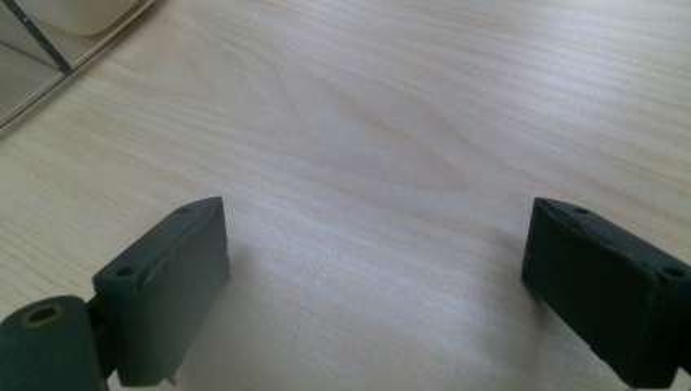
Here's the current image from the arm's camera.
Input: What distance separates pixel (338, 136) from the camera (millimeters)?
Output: approx. 156 mm
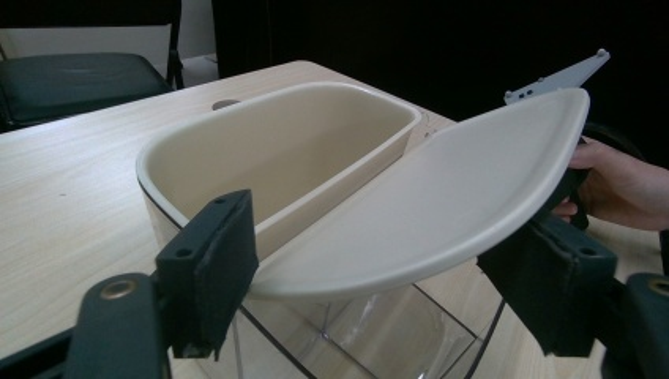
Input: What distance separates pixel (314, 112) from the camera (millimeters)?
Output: approx. 226 mm
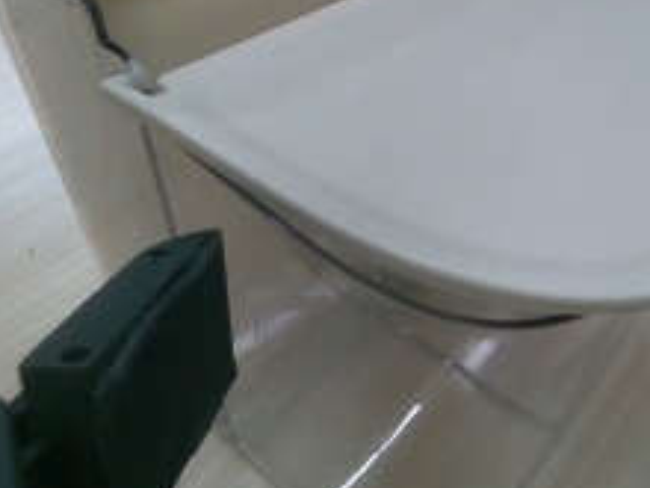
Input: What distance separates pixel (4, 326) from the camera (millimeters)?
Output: approx. 224 mm
